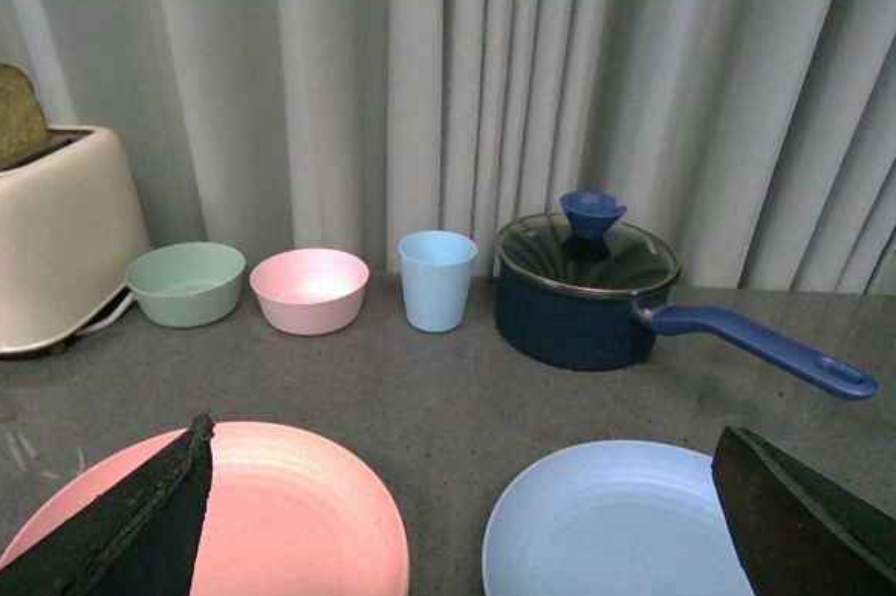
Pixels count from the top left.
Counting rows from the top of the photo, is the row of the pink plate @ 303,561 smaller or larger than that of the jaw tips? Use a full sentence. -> The row number is larger for the pink plate @ 303,561.
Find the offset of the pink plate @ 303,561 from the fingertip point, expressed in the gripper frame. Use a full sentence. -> Seen from the gripper's frame, the fingertips reach the pink plate @ 303,561 by moving 2.8 in left, 9.6 in down and 6.4 in forward.
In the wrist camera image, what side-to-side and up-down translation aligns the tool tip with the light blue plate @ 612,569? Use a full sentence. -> The horizontal and vertical correction to target the light blue plate @ 612,569 is 4.6 in right and 10.0 in down.
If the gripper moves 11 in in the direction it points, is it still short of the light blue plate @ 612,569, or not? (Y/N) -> N
